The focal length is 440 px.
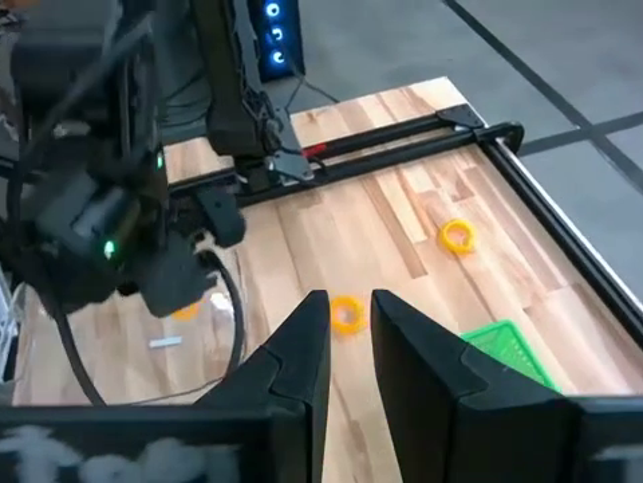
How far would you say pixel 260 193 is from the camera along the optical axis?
65.8cm

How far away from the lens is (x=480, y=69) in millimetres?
2298

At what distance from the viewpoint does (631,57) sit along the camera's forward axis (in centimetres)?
228.4

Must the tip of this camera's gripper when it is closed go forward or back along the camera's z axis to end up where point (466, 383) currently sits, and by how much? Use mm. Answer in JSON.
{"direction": "back", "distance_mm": 46}

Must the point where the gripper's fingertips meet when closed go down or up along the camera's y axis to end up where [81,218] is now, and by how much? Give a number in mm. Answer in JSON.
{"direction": "up", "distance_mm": 31}

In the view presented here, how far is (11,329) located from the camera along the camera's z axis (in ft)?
1.749

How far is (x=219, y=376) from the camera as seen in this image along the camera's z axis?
1.682 feet

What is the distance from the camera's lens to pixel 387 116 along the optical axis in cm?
76.1

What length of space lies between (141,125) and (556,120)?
2.201 meters

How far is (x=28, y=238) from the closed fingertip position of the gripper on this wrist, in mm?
212

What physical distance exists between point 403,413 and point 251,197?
59.7 centimetres

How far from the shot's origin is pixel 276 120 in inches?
28.64

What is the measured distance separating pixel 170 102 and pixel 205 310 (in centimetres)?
163.3

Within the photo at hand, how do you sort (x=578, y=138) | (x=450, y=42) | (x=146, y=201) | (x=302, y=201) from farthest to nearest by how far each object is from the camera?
1. (x=450, y=42)
2. (x=578, y=138)
3. (x=302, y=201)
4. (x=146, y=201)

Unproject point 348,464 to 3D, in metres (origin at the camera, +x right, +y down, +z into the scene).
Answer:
(0.028, 0.230, 0.447)

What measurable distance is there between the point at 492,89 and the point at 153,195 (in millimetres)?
2259

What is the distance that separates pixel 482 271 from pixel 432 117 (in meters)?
0.294

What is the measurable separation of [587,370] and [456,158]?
1.168ft

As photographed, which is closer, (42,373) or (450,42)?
(42,373)

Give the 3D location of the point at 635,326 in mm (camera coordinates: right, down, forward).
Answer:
(363, 98, 502)

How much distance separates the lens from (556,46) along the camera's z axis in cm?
237.4

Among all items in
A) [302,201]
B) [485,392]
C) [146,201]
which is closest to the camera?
[485,392]

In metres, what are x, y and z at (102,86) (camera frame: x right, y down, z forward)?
(-0.126, -0.089, 0.249)

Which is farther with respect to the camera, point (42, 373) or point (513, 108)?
point (513, 108)

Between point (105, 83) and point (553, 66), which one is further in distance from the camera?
point (553, 66)

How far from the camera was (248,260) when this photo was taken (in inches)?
23.84

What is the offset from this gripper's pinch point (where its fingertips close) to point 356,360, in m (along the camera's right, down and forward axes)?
(0.032, 0.121, 0.404)
